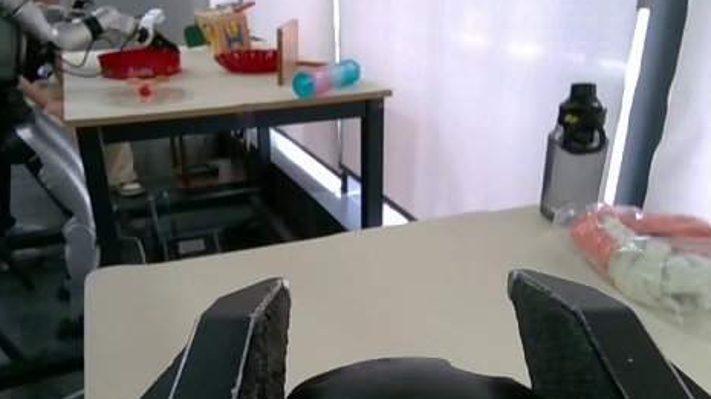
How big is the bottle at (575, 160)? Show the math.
Physical size ≈ 17.9 cm
Endpoints: (570, 203), (585, 83)
Apparent size = sqrt((585 - 570)^2 + (203 - 83)^2) = 121 px
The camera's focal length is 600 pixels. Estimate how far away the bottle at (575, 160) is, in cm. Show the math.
Depth = focal length * physical size / apparent size = 600 * 17.9 / 121 = 88.8 cm
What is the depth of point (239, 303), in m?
0.083
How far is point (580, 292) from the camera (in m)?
0.083
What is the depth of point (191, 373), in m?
0.069
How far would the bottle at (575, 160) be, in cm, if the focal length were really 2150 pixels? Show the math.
Depth = focal length * physical size / apparent size = 2150 * 17.9 / 121 = 318.1 cm
